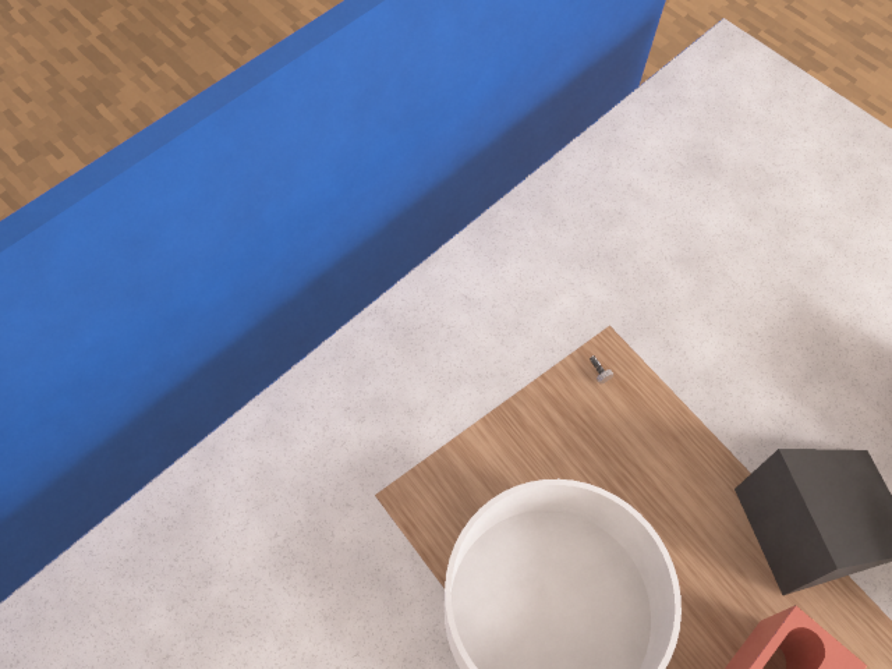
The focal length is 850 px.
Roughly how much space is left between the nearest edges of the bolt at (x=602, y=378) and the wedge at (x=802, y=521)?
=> 131 millimetres
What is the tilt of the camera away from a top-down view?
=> 27 degrees
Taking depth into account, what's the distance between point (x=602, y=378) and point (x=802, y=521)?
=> 191 millimetres
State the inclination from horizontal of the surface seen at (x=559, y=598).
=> 0 degrees
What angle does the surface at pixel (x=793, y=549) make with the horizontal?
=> 90 degrees
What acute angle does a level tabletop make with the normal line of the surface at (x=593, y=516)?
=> 2 degrees
